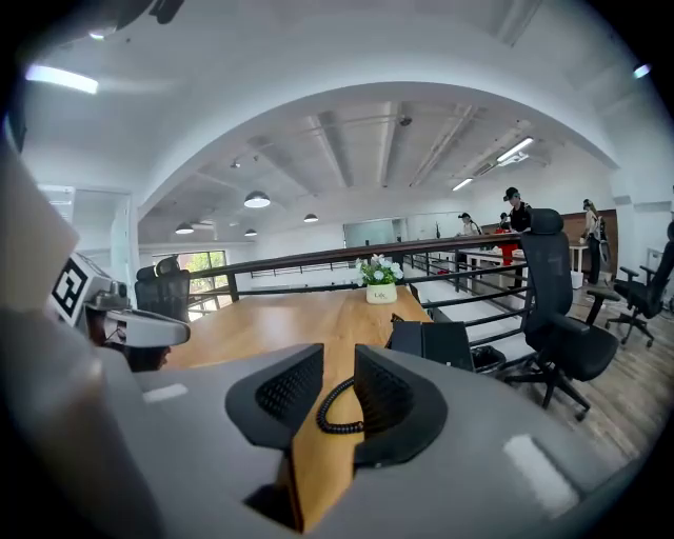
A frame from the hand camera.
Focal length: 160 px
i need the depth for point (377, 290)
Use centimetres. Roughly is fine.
approx. 59 centimetres
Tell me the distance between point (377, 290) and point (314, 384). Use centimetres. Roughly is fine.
approx. 52 centimetres
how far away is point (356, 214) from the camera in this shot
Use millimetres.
approx. 5924 millimetres
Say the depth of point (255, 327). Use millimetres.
approx. 542 millimetres
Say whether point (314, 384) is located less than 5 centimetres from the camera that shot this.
no
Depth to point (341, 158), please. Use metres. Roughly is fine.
approx. 3.95 metres
